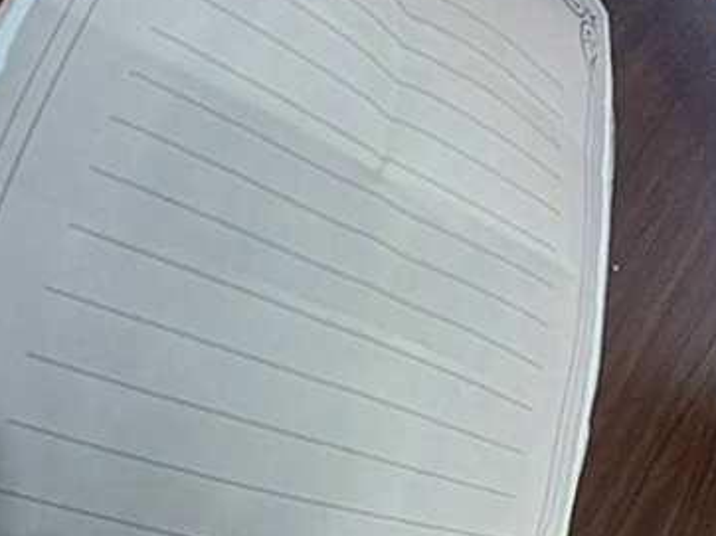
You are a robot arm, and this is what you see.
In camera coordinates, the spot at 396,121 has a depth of 6.6 inches.
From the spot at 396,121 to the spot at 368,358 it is 2.4 inches.
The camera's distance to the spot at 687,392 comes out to 9.4 inches.
